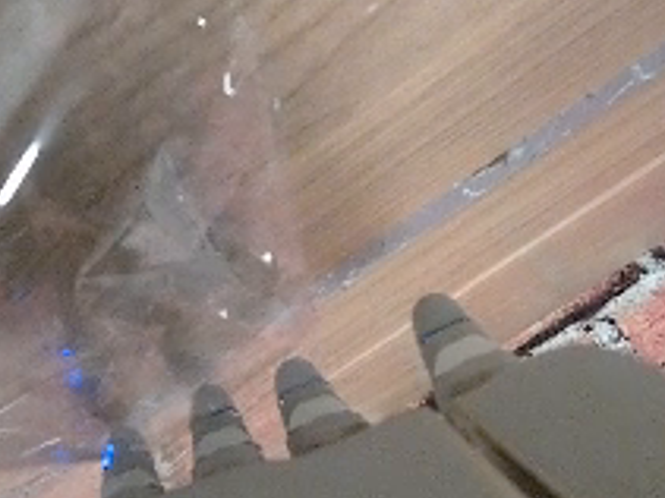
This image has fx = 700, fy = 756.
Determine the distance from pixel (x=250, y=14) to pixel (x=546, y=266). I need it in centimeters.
28.6

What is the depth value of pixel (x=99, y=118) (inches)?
4.0

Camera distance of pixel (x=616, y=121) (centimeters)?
25.5

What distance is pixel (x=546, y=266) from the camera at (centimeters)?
36.9

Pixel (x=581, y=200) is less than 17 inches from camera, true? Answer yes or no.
Yes

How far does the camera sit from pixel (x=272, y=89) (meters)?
0.125

